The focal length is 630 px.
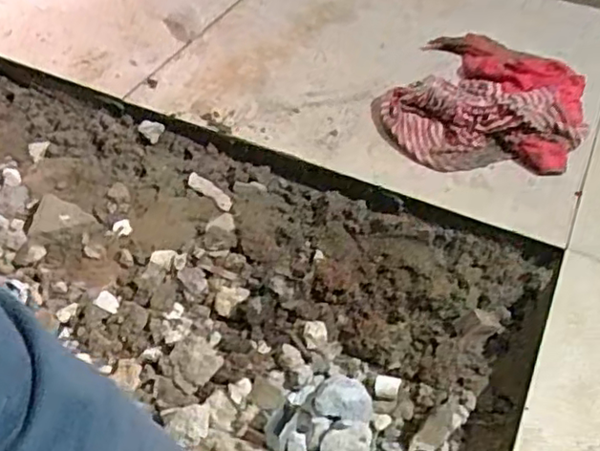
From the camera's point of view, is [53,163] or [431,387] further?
[53,163]

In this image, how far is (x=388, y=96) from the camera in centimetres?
72.9

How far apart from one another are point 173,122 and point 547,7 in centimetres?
55.0

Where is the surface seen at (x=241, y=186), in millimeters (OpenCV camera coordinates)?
(-64, -42, 674)

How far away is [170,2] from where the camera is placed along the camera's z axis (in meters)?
0.906

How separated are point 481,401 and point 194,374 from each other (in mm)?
236

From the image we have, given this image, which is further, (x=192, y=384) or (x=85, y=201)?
(x=85, y=201)

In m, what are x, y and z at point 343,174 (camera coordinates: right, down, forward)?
(0.044, -0.053, 0.646)

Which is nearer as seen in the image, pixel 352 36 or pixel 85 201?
pixel 85 201

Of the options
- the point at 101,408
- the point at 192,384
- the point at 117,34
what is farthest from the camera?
the point at 117,34

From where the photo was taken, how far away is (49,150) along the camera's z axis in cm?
72.2

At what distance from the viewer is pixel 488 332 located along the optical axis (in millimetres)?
553

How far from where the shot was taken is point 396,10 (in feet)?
2.994

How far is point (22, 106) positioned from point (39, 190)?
174 mm

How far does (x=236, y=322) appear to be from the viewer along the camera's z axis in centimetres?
56.2

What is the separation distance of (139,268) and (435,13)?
545 mm

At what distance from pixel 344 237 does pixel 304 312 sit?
9.8 cm

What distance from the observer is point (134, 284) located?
580 mm

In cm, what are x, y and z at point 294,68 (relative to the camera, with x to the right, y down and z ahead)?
(-0.7, -19.6, 78.4)

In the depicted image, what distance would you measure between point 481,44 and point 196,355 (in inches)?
22.36

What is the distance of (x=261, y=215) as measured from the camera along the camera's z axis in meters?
0.660

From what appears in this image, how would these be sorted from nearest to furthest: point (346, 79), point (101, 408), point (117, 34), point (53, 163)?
point (101, 408)
point (53, 163)
point (346, 79)
point (117, 34)

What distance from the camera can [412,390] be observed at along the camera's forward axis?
52.2cm
